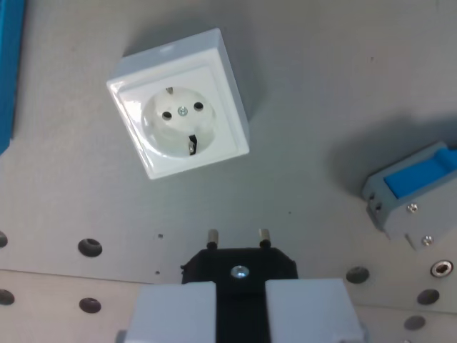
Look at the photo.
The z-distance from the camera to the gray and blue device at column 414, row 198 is 0.27 m.
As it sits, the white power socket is 0.05 m tall.
